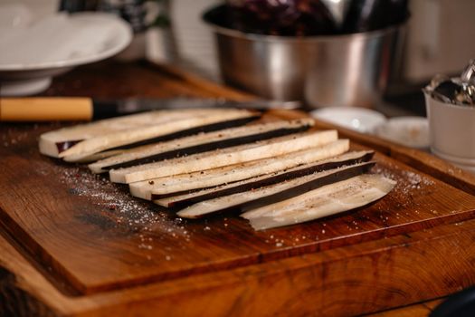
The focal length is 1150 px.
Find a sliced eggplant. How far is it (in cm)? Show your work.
Location: (201, 144)
Edges: (89, 166), (311, 120)
Apparent size = sqrt((311 - 89)^2 + (166 - 120)^2) = 227 px
True size ≈ 18.3 cm
Depth = focal length * true size / apparent size = 1150 * 18.3 / 227 = 92.7 cm
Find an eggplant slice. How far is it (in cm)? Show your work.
Location: (223, 156)
Edges: (111, 177), (336, 134)
Apparent size = sqrt((336 - 111)^2 + (177 - 134)^2) = 229 px
True size ≈ 17.7 cm
Depth = focal length * true size / apparent size = 1150 * 17.7 / 229 = 88.9 cm
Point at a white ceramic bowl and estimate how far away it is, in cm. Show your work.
Location: (351, 118)
Edges: (310, 112), (384, 121)
Apparent size = sqrt((384 - 310)^2 + (121 - 112)^2) = 75 px
True size ≈ 7.3 cm
Depth = focal length * true size / apparent size = 1150 * 7.3 / 75 = 111.9 cm
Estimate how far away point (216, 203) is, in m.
0.835
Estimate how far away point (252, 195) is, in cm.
83.7
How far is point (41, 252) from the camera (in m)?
0.809
